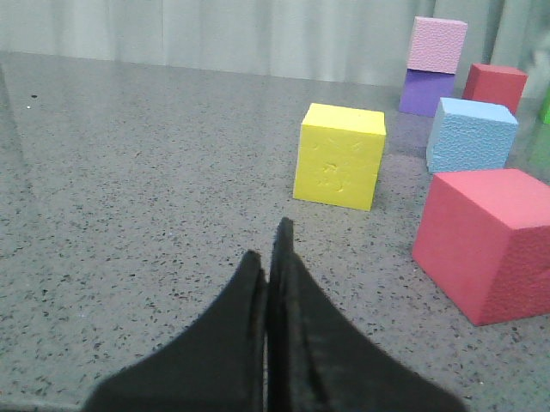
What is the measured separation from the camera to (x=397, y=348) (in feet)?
0.66

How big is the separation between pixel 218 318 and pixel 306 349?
0.02 meters

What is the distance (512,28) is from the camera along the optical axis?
2.239 feet

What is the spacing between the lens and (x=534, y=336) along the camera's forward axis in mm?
216

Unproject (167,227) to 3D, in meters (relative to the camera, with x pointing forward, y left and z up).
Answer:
(0.278, 0.072, -0.027)

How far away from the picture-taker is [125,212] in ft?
0.95

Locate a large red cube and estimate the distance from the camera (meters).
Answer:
(489, 243), 0.207 meters

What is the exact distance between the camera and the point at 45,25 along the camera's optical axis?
0.72 metres

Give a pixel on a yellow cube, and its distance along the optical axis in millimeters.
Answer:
(339, 154), 305 millimeters

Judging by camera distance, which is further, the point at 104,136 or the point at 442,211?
the point at 104,136

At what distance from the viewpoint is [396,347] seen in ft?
0.66

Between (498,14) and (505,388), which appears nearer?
(505,388)

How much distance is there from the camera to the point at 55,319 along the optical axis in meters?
0.20

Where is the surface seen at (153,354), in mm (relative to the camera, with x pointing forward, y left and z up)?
(66, 19, -26)

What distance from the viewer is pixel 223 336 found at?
0.241ft

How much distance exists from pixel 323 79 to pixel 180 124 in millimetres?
350

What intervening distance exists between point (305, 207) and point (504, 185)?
134mm

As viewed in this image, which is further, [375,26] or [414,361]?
[375,26]

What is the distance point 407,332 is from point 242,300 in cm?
14.9
